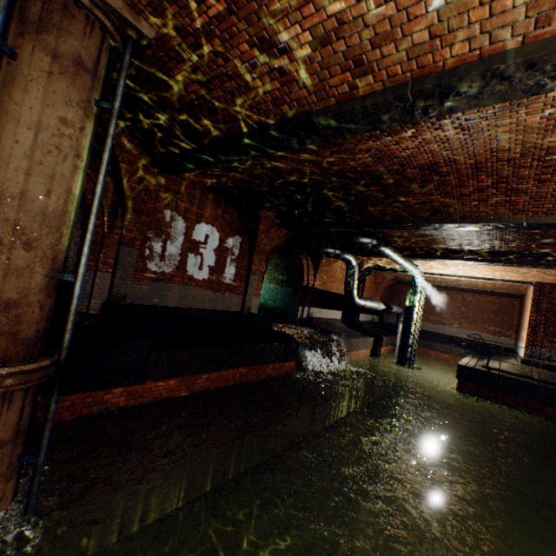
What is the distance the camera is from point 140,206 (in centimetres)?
750

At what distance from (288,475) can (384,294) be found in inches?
726

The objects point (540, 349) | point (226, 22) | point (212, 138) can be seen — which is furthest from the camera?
point (540, 349)

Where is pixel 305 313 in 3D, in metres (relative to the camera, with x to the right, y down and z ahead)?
(1.48, 1.90, 15.03)

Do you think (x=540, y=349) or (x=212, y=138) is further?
(x=540, y=349)

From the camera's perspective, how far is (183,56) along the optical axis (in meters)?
3.77

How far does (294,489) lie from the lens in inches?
377

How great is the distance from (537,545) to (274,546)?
914 centimetres

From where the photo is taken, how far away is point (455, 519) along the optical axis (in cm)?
1006

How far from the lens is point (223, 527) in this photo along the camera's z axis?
7.54 metres

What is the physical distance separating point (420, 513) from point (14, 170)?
14618mm

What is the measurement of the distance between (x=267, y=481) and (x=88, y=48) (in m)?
11.5

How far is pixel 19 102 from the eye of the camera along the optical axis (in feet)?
9.37

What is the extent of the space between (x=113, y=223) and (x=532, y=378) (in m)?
16.8

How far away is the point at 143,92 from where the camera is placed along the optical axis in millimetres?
4680

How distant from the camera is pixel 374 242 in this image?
34.9 ft

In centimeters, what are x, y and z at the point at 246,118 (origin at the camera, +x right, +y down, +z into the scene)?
(-52, -259, 452)

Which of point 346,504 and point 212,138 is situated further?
point 346,504

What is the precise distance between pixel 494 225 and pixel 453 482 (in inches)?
441

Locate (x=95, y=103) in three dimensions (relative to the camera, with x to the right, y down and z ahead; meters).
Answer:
(-2.23, -2.12, 3.39)

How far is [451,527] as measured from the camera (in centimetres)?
977

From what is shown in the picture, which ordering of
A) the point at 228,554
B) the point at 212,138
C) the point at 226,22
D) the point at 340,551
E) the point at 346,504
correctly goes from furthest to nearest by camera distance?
1. the point at 346,504
2. the point at 340,551
3. the point at 228,554
4. the point at 212,138
5. the point at 226,22
